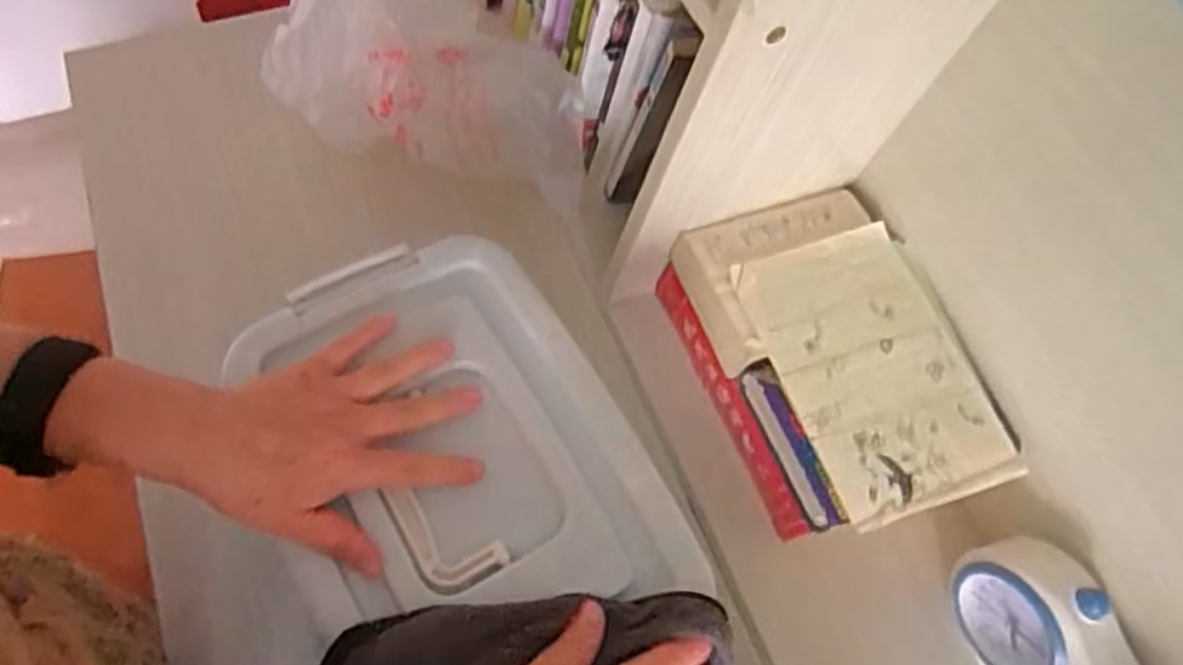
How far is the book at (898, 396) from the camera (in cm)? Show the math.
Edge pixels: (818, 240), (942, 506)
Physical size: about 20.1 cm
Size in the image = sqrt((942 - 818)^2 + (506 - 240)^2) = 293 px
Focal length: about 840 px
Depth = focal length * physical size / size in the image = 840 * 20.1 / 293 = 57.6 cm
